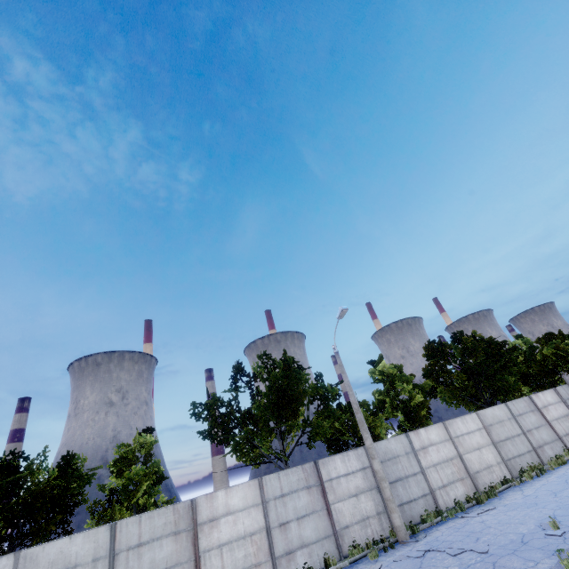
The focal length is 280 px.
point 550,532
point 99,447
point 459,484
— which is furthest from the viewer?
point 99,447

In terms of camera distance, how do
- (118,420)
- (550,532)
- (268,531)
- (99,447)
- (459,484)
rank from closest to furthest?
1. (550,532)
2. (268,531)
3. (459,484)
4. (99,447)
5. (118,420)

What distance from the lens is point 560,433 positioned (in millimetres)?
19266

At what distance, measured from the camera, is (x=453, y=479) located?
50.7ft

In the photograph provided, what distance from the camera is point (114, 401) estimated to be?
255 ft

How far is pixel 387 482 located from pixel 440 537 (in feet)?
8.22

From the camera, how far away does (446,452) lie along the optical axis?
16.2 m

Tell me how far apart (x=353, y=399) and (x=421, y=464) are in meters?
5.34

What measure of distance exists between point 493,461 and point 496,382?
333 inches

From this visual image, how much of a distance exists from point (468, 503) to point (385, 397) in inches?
263

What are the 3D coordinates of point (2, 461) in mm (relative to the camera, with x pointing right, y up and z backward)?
(-13898, -8733, -14008)

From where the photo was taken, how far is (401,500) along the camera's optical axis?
14.2 metres

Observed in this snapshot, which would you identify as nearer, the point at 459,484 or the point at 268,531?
the point at 268,531

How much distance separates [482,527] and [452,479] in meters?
4.53

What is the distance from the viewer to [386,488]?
42.4 ft

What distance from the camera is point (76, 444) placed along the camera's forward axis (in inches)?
2763

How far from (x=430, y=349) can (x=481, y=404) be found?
5645mm

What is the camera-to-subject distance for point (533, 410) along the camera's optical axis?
65.4 ft

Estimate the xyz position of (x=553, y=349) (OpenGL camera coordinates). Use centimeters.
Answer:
(2606, -633, -2756)

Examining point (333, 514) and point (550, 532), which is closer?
point (550, 532)

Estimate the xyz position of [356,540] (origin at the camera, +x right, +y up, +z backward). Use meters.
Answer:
(3.24, -11.43, -12.72)

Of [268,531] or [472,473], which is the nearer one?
[268,531]

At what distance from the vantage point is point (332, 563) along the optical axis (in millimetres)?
11352
